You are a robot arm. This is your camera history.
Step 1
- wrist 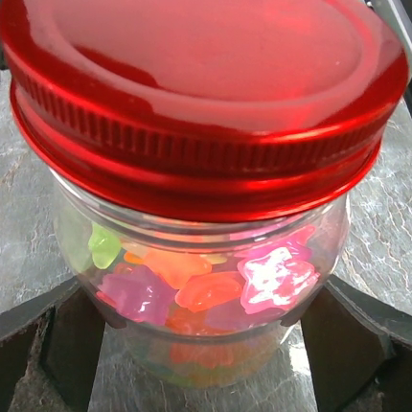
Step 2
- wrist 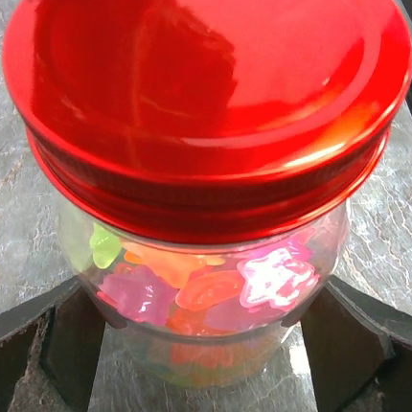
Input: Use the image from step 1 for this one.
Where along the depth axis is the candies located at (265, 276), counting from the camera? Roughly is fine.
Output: ~7 cm.
